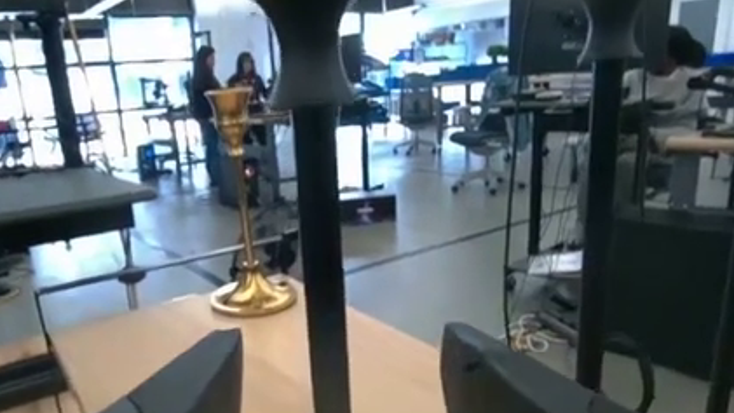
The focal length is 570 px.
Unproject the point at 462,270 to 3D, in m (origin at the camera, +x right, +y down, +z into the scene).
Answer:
(0.544, 0.379, 3.348)

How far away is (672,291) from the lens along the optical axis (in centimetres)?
216.8

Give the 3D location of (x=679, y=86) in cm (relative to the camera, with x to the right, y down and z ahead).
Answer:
(128.5, -49.3, 256.8)

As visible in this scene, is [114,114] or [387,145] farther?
[387,145]

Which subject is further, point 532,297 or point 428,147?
point 428,147

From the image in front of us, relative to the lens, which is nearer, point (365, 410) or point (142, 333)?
point (365, 410)

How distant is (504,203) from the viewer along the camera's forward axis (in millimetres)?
4861

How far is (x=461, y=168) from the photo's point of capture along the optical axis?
5.749m

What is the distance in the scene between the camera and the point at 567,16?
2.468m

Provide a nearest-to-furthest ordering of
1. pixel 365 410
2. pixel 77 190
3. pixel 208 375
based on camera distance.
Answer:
pixel 208 375
pixel 365 410
pixel 77 190

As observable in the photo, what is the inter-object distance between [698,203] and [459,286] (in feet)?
3.729

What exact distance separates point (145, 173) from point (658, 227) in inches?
169.45

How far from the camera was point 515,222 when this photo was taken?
4.209 meters

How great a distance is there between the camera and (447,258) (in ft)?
11.694

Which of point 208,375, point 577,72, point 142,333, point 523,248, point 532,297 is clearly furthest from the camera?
point 523,248

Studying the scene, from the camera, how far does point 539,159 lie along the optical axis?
3002mm

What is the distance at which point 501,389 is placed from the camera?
8.3 centimetres

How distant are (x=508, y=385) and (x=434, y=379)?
246mm

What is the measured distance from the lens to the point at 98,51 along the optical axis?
473.6 centimetres

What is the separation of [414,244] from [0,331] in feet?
8.269

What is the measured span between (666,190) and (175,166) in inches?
158.48

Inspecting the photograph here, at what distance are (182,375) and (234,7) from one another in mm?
5452

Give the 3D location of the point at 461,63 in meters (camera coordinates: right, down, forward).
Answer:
(0.796, -1.232, 5.157)
